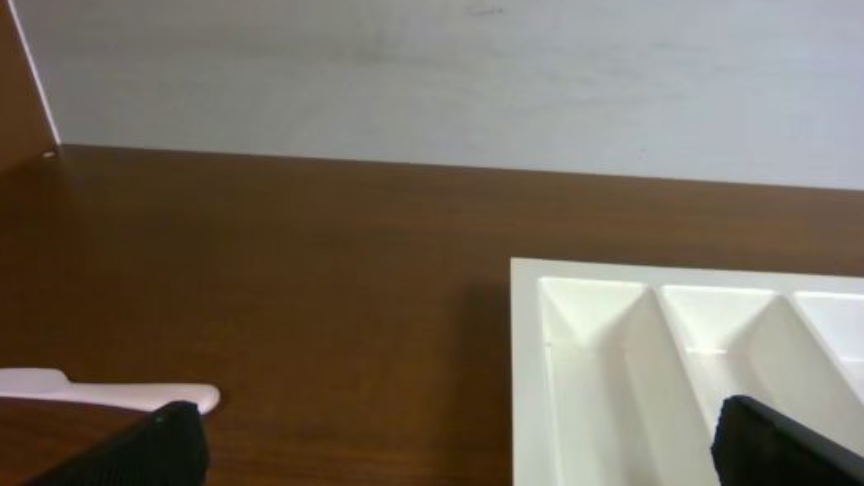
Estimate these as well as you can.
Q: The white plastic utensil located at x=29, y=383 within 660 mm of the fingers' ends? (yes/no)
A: Yes
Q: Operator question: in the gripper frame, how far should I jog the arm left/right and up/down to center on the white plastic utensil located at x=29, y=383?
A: Left 262 mm, then down 148 mm
